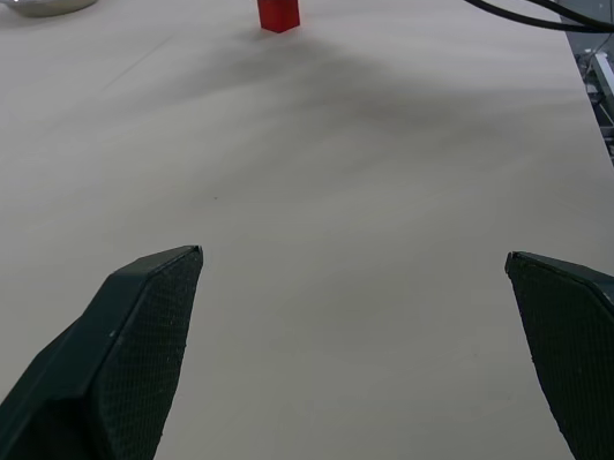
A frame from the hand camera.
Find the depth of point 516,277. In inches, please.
3.8

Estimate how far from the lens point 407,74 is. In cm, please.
38.5

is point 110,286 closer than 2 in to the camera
No

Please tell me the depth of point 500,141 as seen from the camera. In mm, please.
299

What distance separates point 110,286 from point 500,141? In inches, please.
11.2

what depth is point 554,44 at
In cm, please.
40.1

